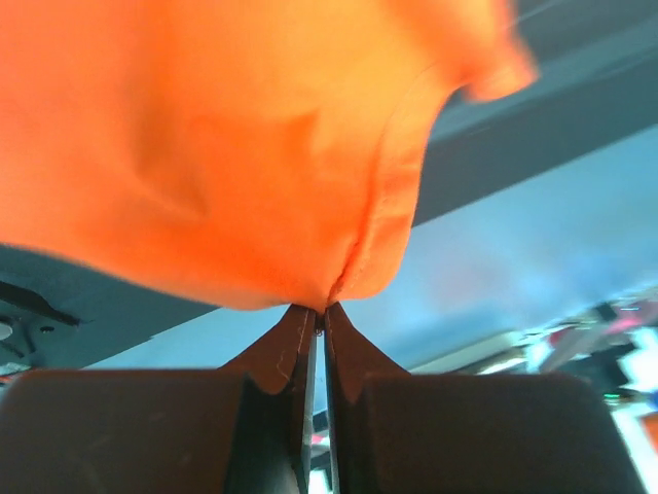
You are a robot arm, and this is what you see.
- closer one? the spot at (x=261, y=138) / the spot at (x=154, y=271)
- the spot at (x=261, y=138)
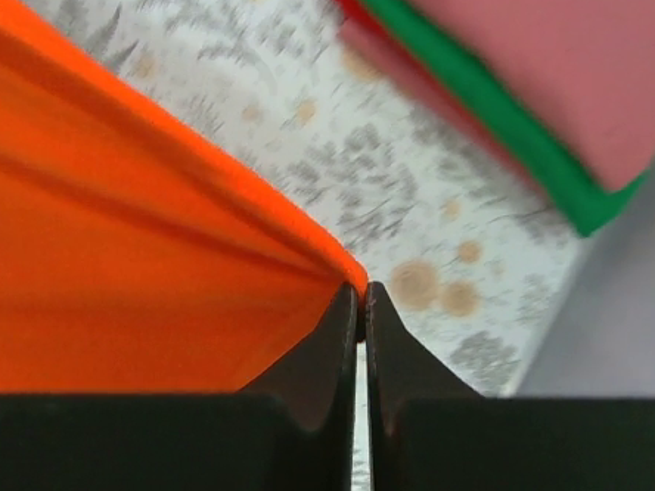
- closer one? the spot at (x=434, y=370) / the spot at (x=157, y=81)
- the spot at (x=434, y=370)
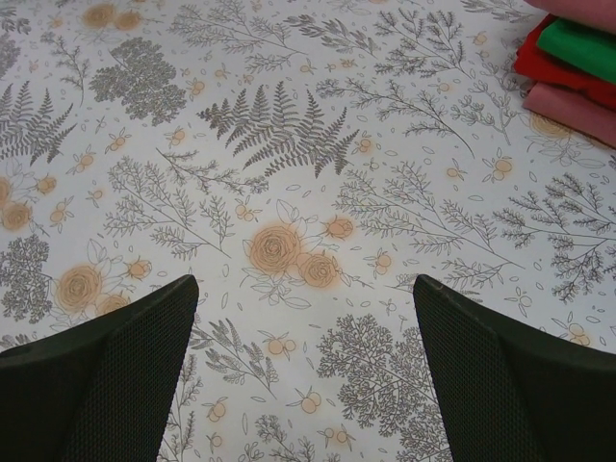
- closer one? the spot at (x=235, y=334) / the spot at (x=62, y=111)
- the spot at (x=235, y=334)
